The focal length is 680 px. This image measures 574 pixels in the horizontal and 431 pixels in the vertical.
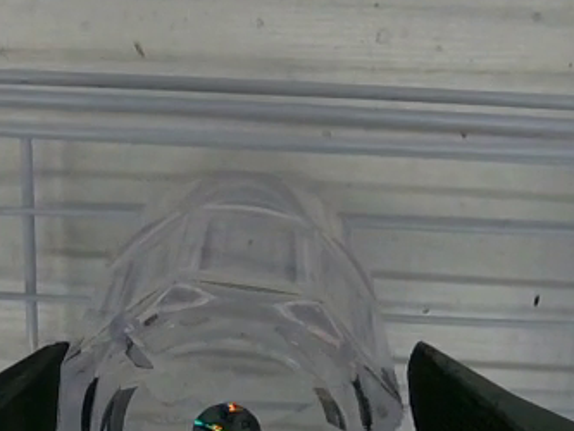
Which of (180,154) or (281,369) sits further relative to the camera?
(180,154)

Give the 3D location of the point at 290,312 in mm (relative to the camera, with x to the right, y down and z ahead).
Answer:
(0, 16, 114)

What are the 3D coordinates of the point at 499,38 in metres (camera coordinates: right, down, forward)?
(0.065, -0.054, 0.217)

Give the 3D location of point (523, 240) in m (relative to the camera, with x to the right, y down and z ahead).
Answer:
(0.078, 0.009, 0.229)

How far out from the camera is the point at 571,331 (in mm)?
236

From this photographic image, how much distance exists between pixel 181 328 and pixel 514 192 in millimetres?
148

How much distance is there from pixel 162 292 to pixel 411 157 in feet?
0.422

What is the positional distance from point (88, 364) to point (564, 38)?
0.178 m

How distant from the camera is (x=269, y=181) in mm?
222

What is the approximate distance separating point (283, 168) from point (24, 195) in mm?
86

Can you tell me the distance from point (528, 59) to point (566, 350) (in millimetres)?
99

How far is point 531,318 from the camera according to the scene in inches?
9.20

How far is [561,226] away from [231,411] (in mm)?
152

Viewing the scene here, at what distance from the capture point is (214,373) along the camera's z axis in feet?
0.380

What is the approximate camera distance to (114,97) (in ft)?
0.709

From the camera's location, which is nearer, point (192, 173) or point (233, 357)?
point (233, 357)

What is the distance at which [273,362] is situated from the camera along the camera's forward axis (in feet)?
0.378

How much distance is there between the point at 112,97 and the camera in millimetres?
216

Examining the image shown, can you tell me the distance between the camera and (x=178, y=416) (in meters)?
0.118

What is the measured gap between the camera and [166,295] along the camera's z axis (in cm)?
11.3
